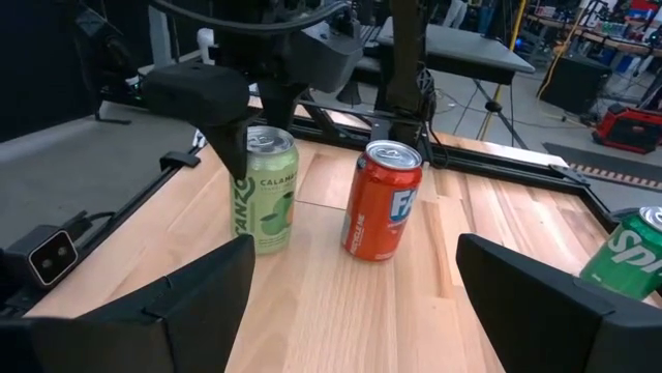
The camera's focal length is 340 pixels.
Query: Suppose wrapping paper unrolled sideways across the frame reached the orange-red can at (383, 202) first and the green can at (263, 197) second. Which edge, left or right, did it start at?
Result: right
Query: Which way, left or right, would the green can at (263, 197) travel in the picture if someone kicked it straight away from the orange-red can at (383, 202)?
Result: left
